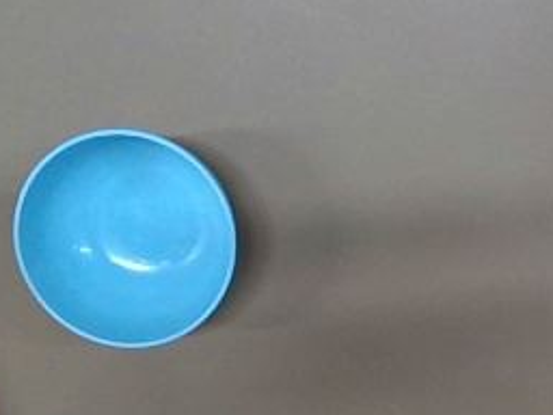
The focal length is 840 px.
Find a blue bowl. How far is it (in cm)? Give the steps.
Position in the image: (124, 232)
Edges: (16, 238), (236, 238)
Size in pixels = 236 − 16 = 220 px
True size ≈ 13.3 cm
Depth = focal length × true size ÷ size in pixels = 840 × 13.3 ÷ 220 = 50.8 cm
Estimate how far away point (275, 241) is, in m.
0.550
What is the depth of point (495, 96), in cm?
52.8
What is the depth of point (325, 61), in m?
0.527
